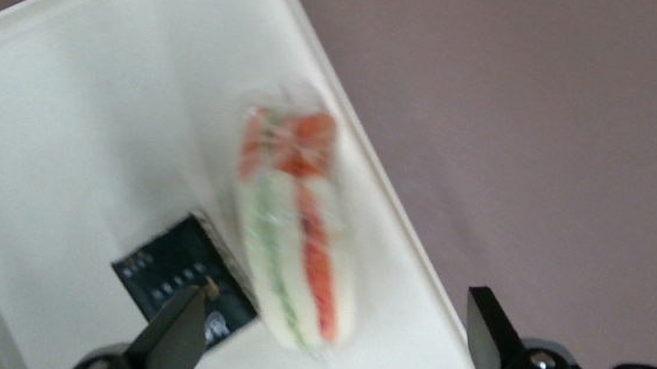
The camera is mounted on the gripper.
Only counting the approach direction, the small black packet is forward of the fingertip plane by 10.0 cm.
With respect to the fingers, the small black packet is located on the left.
